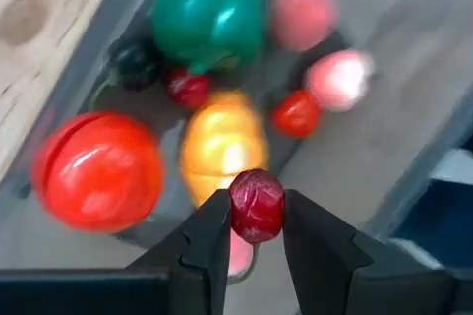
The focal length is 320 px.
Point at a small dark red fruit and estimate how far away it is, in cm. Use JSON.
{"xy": [257, 205], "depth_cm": 10.1}
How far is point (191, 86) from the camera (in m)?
0.16
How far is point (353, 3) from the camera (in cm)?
18.7
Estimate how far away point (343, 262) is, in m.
0.06
